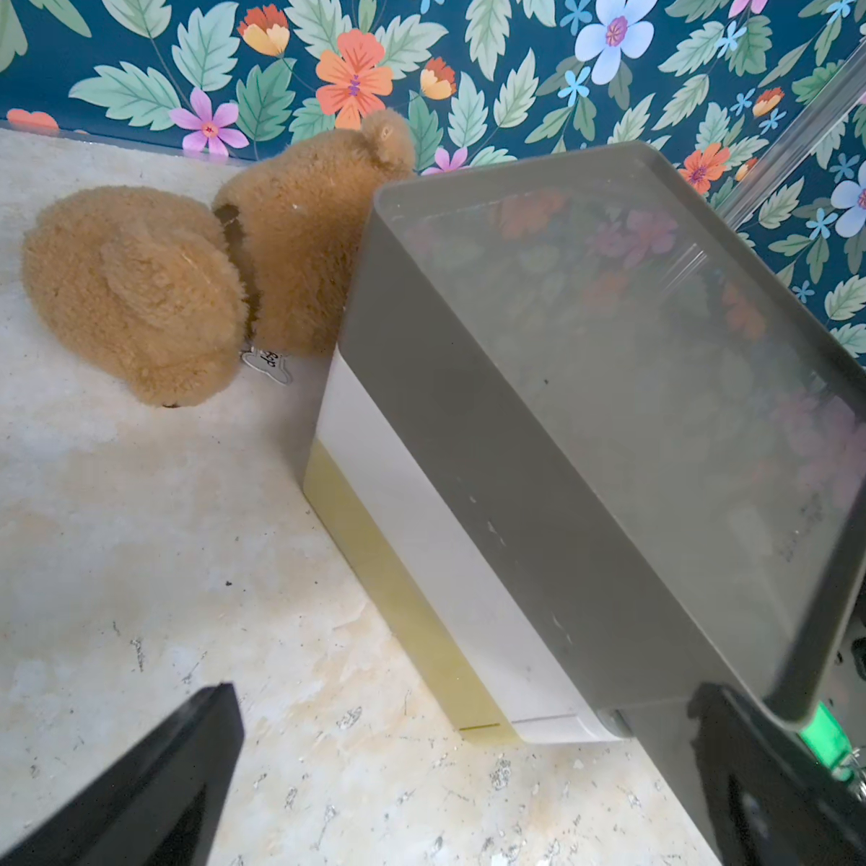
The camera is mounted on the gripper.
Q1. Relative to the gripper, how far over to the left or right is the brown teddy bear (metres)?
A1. left: 0.156 m

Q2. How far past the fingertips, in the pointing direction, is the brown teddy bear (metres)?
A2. 0.179 m

